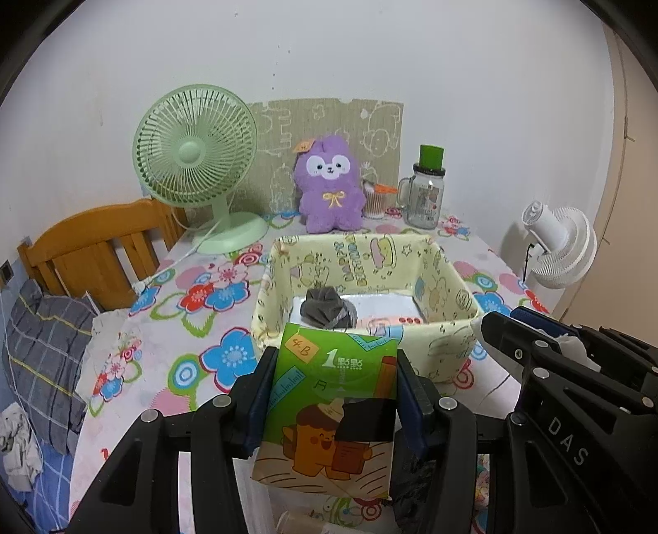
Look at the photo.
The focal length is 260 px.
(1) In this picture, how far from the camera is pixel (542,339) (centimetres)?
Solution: 8.6
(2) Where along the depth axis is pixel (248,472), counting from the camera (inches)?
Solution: 6.4
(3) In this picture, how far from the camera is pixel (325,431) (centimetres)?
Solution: 7.8
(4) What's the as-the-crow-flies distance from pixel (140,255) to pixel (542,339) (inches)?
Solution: 33.1
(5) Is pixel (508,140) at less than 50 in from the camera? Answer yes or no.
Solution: Yes
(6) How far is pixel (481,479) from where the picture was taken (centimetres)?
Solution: 13.0
